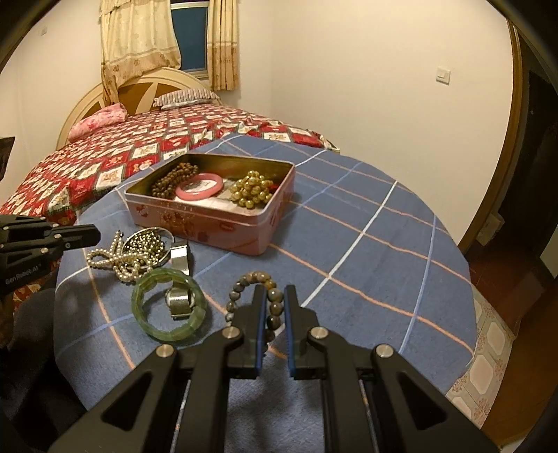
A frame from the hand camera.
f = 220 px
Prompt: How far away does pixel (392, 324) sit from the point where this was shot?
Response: 15.1 cm

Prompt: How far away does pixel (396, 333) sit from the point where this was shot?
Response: 14.3 cm

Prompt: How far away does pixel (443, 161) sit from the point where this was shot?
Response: 87.9 cm

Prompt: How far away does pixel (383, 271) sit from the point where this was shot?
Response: 20.1 cm

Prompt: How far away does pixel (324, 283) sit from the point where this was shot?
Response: 19.3 cm

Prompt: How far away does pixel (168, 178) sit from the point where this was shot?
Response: 29.4 cm

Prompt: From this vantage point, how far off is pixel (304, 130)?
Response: 72.8 cm

